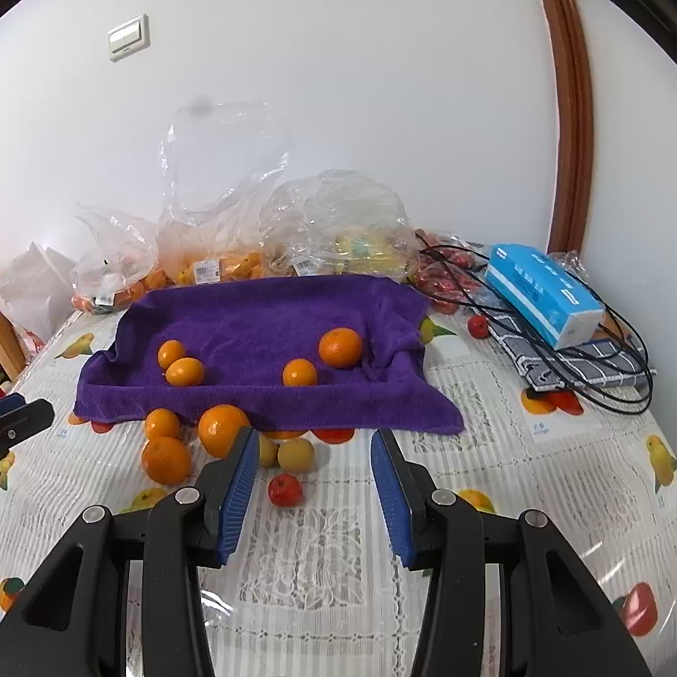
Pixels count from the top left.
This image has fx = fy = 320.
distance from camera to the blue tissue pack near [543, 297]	293 millimeters
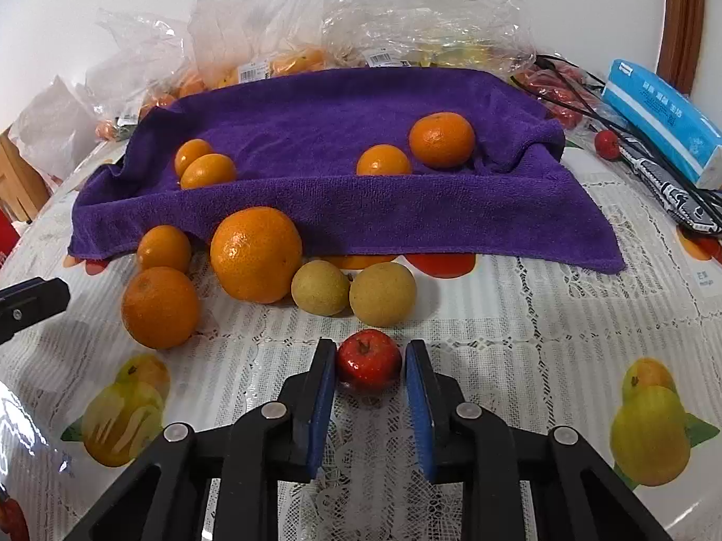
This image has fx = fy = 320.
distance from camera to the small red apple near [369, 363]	108 millimeters
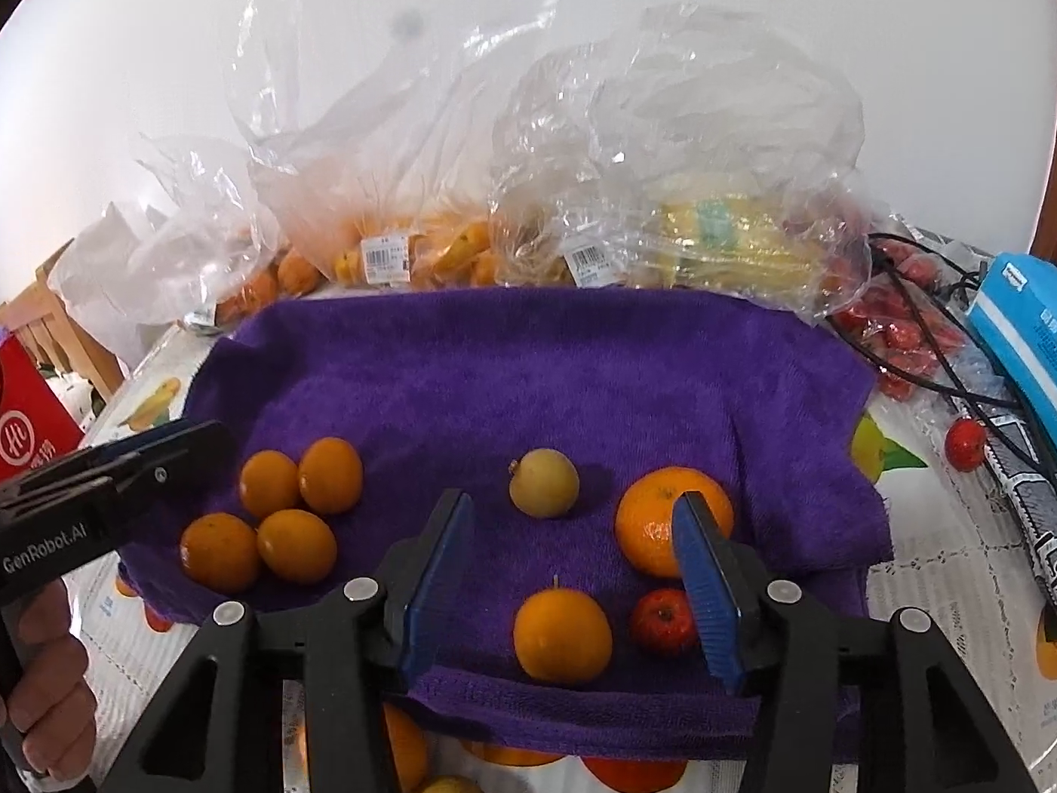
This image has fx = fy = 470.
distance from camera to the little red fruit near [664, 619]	134 millimeters
